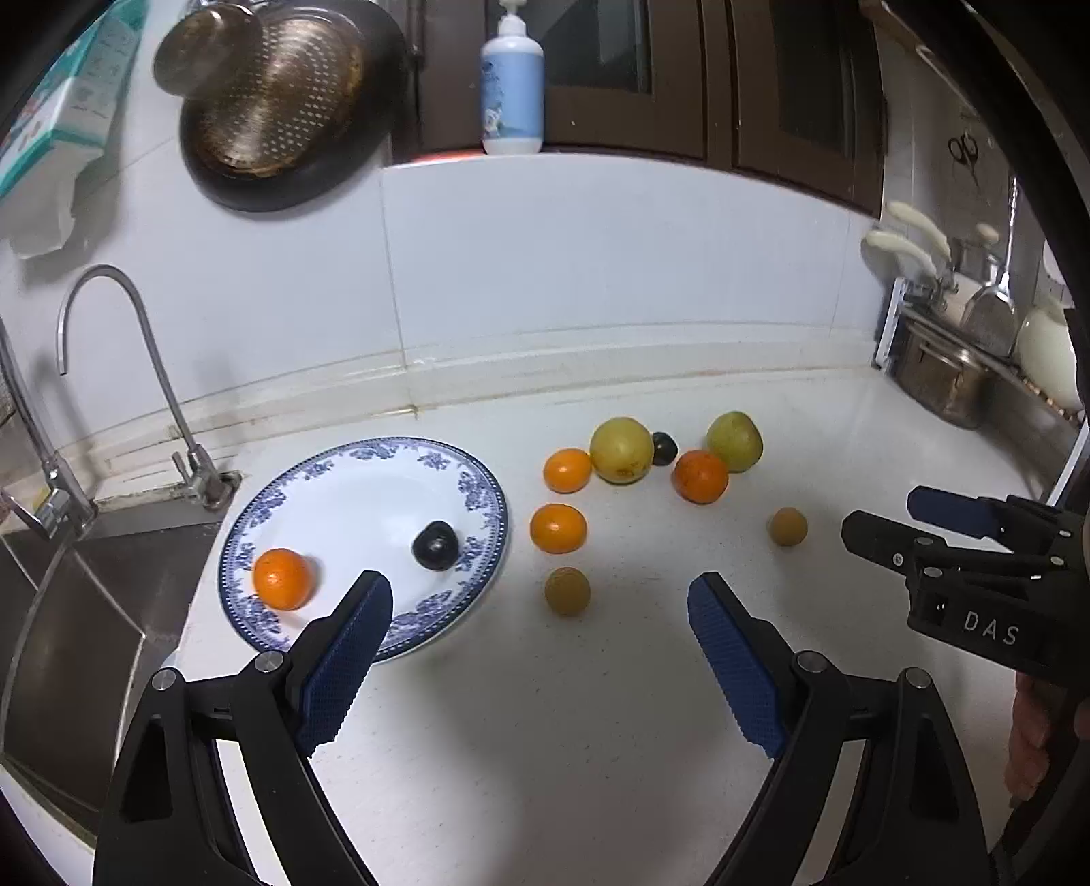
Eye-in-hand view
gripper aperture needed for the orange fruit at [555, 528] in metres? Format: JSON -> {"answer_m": 0.035}
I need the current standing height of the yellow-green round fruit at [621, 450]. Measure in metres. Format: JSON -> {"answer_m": 0.045}
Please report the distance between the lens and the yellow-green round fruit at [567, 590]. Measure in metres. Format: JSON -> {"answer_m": 0.220}
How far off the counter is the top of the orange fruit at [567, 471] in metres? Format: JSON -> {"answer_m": 0.028}
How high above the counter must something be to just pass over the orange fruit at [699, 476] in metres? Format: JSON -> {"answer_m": 0.033}
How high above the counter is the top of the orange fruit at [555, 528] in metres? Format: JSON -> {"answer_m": 0.027}
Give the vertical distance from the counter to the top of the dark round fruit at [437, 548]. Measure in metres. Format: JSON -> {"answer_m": 0.027}
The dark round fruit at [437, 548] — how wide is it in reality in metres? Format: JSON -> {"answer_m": 0.027}
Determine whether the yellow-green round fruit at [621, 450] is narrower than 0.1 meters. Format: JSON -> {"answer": true}
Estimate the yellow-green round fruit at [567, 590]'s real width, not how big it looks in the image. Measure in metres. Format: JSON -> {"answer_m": 0.025}
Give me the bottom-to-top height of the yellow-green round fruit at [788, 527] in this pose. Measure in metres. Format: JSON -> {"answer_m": 0.022}
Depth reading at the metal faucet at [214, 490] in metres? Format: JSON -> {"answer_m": 0.322}
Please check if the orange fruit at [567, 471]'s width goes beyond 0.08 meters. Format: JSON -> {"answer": false}
